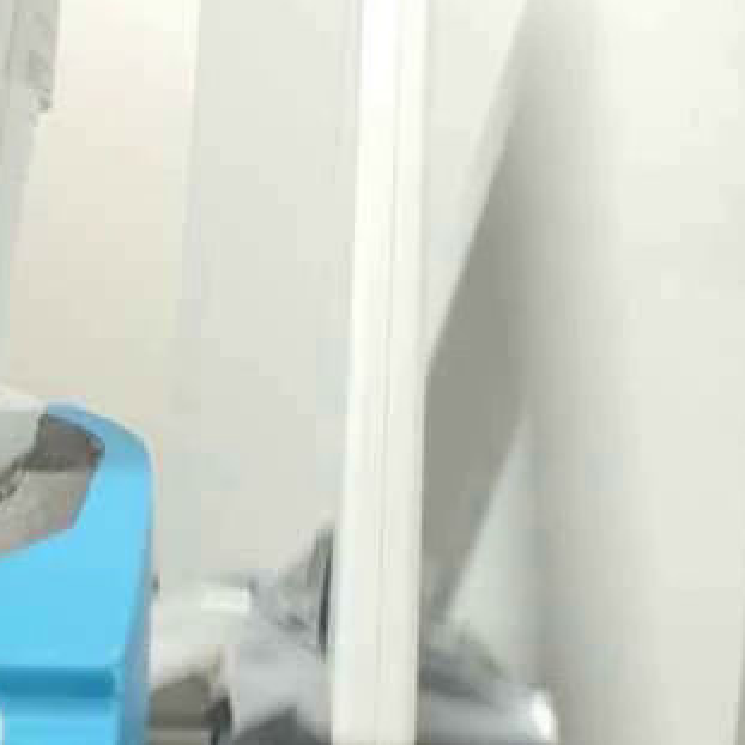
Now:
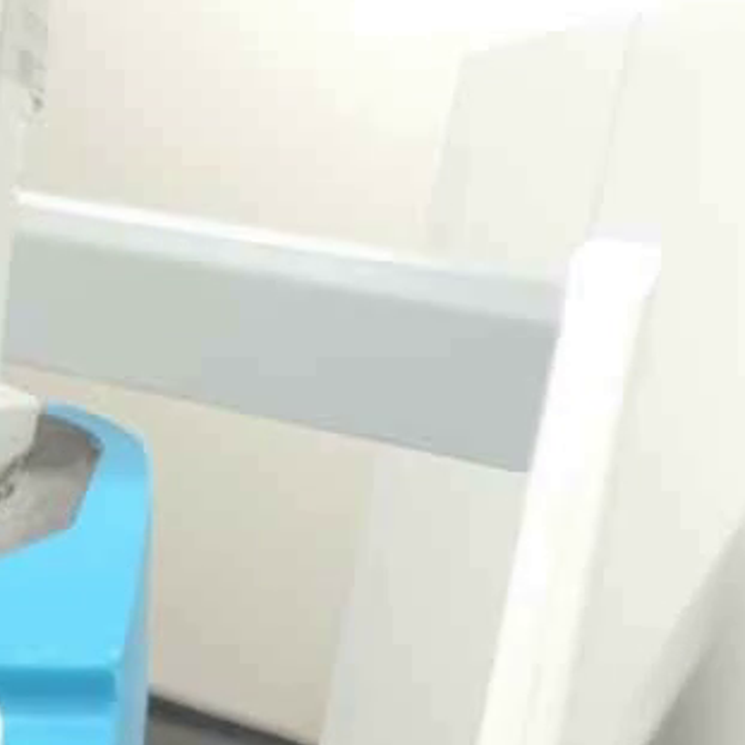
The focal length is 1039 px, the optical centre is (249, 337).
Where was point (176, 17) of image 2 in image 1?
out of view
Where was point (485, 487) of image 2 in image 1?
[314, 130]
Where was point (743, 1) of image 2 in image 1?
out of view
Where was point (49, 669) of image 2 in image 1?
on the gripper
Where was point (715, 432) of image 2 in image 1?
out of view
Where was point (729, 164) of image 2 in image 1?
out of view
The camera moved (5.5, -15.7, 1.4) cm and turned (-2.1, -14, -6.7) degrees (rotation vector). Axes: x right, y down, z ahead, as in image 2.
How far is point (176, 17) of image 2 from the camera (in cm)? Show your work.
Match in image 1: out of view, so can't triangulate
Estimated depth ≈ 108.1 cm
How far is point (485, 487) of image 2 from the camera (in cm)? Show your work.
Match in image 1: (314, 130)
Lens distortion: small
Without the rotation = (314, 130) rotated by (2.1, 14, 6.7) degrees = (607, 104)
Parallax in y = 104 − 487 = -383 px
Pixels from centre = 104 − 337 = -233 px
Depth = (focal length × move down − pixels from centre × move ahead) / parallax = (1039 × (-15.7) − (-233) × 1.4) / (-383) = (-16312.3 − (-326.2)) / (-383) = -15986.1 / (-383) = 41.7 cm
